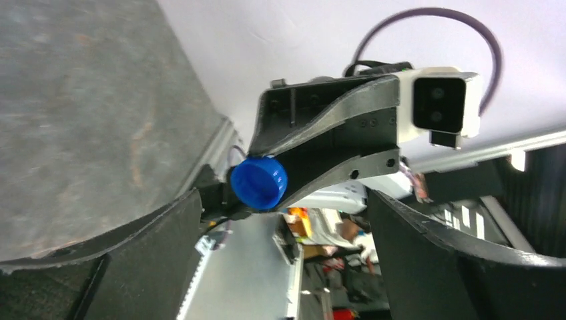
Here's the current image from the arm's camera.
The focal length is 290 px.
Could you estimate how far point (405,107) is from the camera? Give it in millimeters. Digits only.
227
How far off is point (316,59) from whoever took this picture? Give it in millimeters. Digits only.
669
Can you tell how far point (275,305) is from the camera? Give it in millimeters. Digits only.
759
